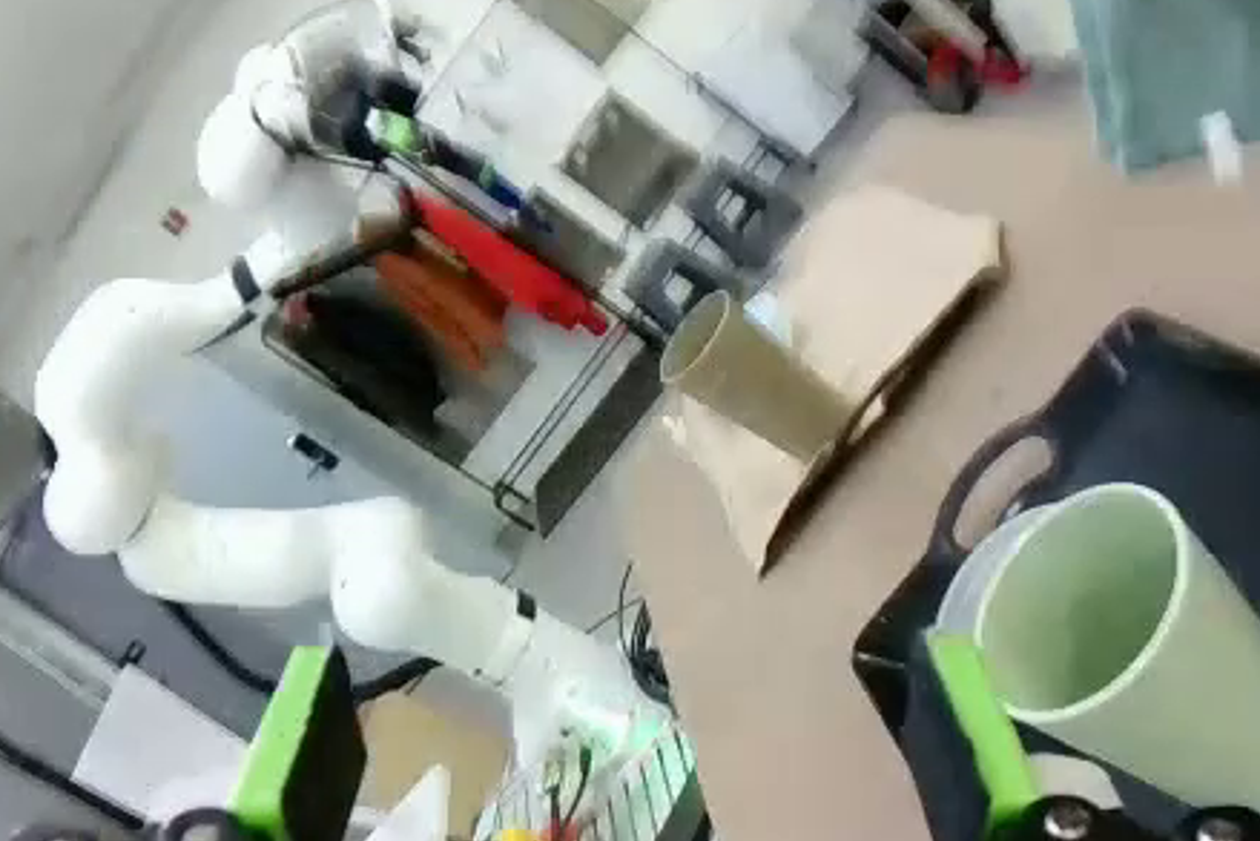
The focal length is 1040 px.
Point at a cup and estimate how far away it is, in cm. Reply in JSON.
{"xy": [724, 360], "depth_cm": 79.8}
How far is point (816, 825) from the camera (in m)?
0.596
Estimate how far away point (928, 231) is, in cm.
95.7
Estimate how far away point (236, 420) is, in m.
4.230
